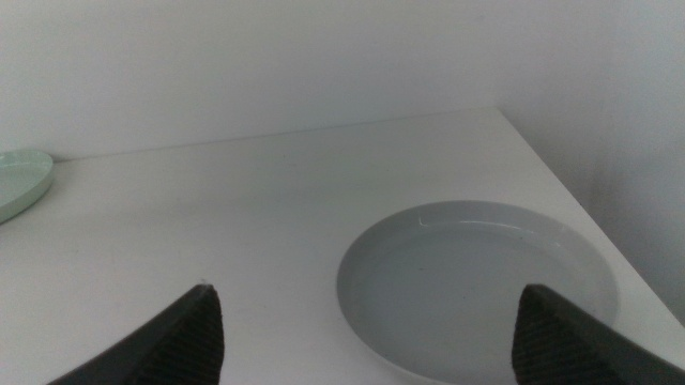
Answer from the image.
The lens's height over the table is 24.9 centimeters.
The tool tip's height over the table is 16.1 centimeters.
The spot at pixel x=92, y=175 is 0.0 centimeters above the table.
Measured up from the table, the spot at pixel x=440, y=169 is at 0.0 centimeters.
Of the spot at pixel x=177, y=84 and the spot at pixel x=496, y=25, the spot at pixel x=177, y=84 is lower.
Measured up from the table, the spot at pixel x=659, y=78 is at 5.8 centimeters.
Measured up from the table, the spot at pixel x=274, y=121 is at 2.2 centimeters.
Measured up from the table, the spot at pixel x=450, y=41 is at 9.5 centimeters.
